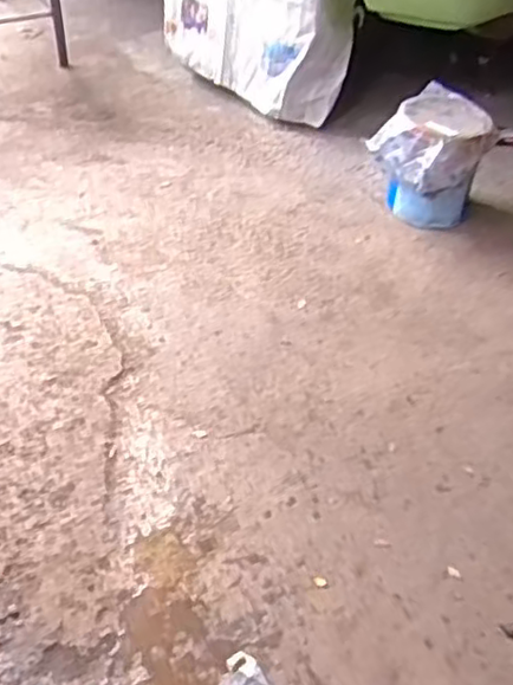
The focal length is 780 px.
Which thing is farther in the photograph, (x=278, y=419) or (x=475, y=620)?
(x=278, y=419)

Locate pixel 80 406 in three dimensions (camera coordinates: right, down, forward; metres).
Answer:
(-0.253, 0.091, 1.129)

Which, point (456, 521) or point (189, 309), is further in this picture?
point (189, 309)

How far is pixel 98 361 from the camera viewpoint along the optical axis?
120.4 cm

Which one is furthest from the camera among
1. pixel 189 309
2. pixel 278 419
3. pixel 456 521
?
pixel 189 309

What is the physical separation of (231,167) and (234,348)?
596mm

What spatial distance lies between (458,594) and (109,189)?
104.4 centimetres

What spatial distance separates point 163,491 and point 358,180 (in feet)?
3.010

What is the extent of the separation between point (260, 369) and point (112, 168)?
0.689m

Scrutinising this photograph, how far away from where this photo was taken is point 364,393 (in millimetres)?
1172

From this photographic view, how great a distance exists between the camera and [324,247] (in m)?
1.477

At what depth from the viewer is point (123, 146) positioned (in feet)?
5.698

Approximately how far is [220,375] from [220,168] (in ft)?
2.141

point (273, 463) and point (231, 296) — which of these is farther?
point (231, 296)

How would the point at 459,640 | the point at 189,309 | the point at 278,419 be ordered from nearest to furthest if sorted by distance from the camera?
the point at 459,640, the point at 278,419, the point at 189,309

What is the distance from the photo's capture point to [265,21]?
1.785 metres

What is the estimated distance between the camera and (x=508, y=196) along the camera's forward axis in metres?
1.584

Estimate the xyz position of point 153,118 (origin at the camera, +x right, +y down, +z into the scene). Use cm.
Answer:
(-25.0, -54.0, 186.5)

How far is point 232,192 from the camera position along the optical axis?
5.289 feet

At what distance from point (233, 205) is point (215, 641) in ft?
3.010

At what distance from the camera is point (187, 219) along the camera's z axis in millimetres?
1521

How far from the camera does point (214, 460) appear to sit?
1075 mm

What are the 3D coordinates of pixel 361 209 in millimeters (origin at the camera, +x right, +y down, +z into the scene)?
(214, -271, 1590)
